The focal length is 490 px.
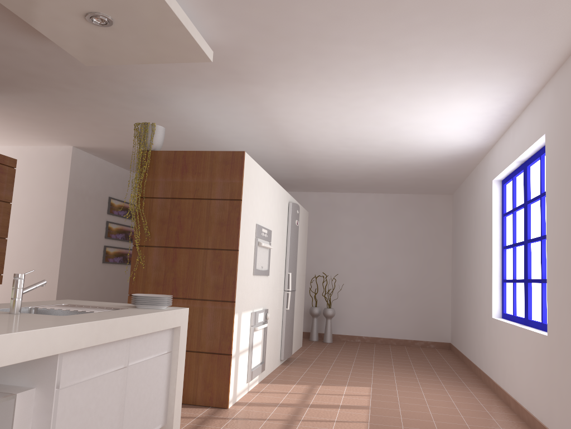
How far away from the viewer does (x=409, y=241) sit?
824 cm

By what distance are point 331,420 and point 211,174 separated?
2086 mm

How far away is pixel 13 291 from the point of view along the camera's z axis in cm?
213

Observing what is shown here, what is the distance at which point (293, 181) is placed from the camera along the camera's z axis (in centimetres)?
781

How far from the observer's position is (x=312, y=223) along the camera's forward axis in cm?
859

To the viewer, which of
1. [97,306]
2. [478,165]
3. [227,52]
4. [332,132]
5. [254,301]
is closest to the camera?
[97,306]

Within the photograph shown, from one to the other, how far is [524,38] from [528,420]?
2.74 metres

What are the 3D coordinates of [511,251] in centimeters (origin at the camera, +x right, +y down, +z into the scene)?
(234, 38, 512)

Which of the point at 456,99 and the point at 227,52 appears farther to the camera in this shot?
the point at 456,99

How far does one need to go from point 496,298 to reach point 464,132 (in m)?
1.73

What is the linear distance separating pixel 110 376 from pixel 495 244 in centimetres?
421

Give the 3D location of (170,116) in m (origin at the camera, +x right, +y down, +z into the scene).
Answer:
(-1.12, -0.95, 4.82)

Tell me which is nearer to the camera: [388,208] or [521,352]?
[521,352]

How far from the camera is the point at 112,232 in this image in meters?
7.21

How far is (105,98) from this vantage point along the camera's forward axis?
14.4 feet

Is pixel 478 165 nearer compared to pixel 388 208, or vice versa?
pixel 478 165

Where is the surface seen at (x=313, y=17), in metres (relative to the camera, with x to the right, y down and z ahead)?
(0.16, -1.13, 2.84)

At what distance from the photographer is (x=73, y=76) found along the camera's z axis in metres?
3.93

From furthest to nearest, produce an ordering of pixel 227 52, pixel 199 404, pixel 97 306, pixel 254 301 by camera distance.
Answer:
pixel 254 301
pixel 199 404
pixel 227 52
pixel 97 306

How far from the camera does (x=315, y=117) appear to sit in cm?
460

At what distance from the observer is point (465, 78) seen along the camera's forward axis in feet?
11.7

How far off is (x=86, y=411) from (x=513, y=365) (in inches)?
141

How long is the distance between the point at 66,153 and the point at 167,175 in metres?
2.85
